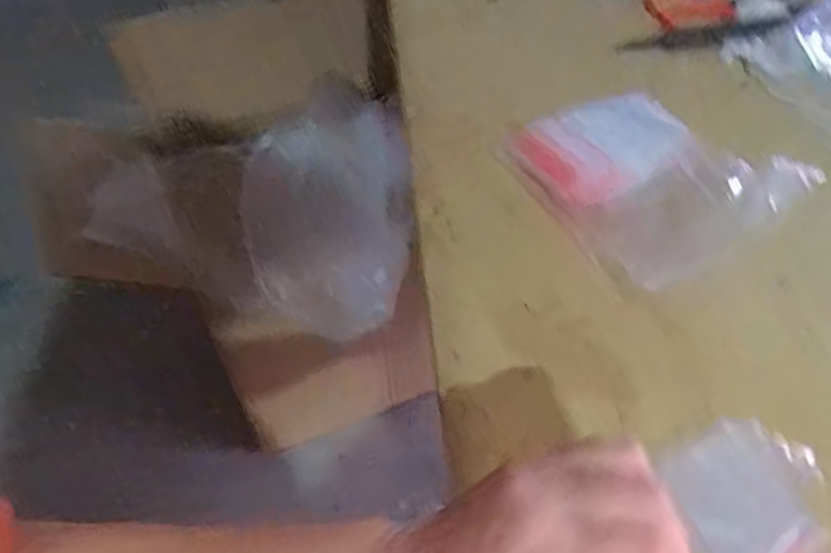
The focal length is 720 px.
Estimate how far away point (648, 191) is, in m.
0.454
